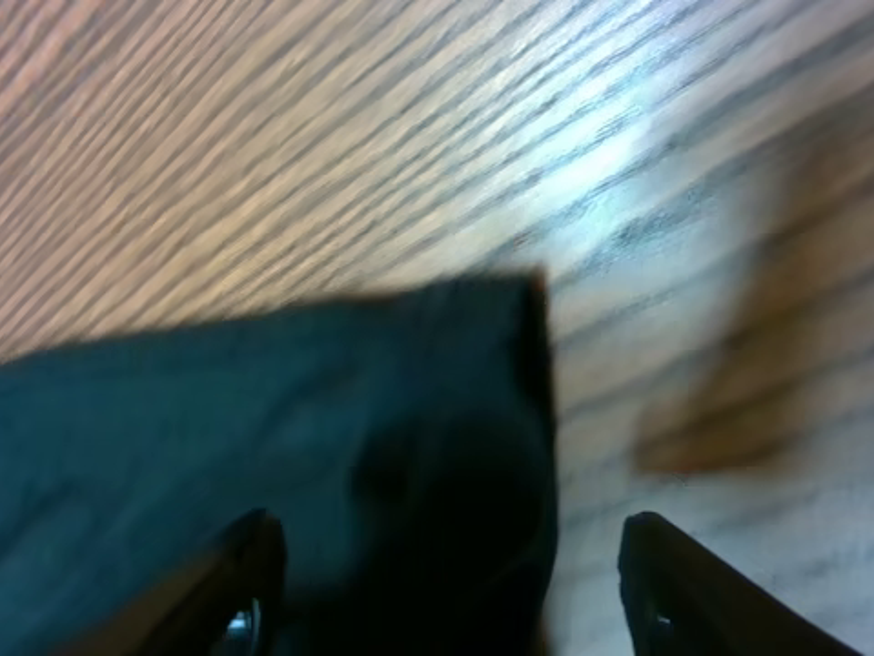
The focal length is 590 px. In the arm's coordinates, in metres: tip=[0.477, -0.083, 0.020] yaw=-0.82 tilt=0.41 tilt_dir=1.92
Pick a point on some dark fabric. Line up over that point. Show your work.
Dark fabric: at (348, 416)
Where the gripper would land: (496, 470)
Error right in the image: about -0.034 m
Error up in the image: about 0.006 m
Image right, in the arm's axes = (cos(yaw), sin(yaw)) = (cos(-0.82), sin(-0.82)) = (0.682, -0.731)
Image up, in the arm's axes = (-sin(yaw), cos(yaw)) = (0.731, 0.682)
Move = error right * image right + error up * image up = -0.034 * (0.682, -0.731) + 0.006 * (0.731, 0.682) = (-0.019, 0.029) m
New position = tip + move = (0.477, -0.083) + (-0.019, 0.029) = (0.458, -0.054) m
Distance to move = sqrt((-0.019)^2 + 0.029^2) = 0.035 m
Lined up before the move (within 0.02 m)? 0.035 >= 0.02, so no
